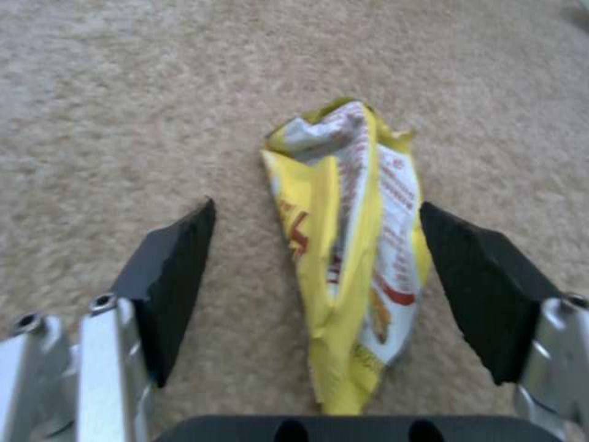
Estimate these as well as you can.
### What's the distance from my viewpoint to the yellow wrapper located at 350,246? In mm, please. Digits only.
107

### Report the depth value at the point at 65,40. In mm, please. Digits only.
180

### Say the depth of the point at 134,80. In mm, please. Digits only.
173

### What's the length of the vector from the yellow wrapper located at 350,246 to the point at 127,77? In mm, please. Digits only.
153

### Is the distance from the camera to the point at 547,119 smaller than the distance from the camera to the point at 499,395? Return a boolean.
false

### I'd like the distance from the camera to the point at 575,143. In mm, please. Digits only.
227

